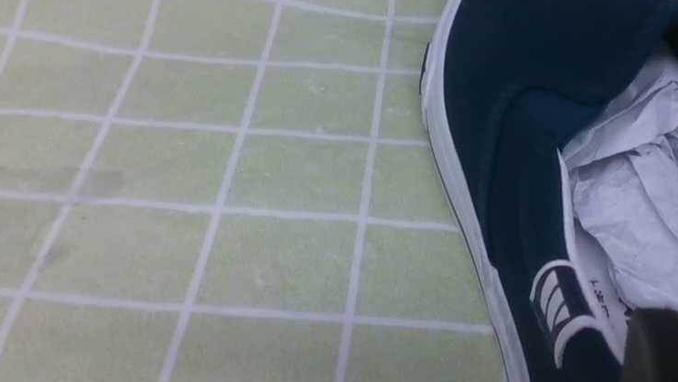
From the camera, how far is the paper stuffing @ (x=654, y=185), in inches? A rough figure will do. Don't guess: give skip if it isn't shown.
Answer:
That's 10 in.
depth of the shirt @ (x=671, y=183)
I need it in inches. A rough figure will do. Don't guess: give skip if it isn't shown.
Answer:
skip
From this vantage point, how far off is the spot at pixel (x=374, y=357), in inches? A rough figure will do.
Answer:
Close to 10 in.
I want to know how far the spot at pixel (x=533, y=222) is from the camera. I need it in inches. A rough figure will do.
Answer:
Its depth is about 9 in.
